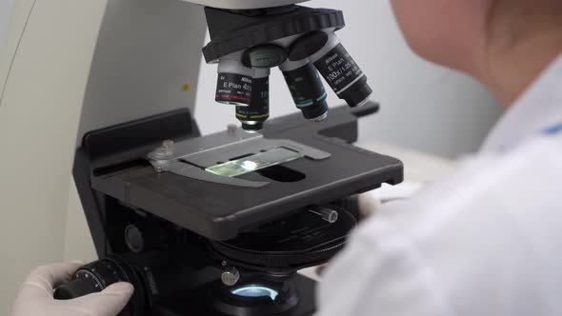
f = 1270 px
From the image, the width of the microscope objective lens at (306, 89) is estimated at 0.8 inches.
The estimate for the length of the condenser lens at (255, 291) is 1.2 inches.
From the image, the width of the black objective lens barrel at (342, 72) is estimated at 0.8 inches.
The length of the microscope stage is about 7.4 inches.
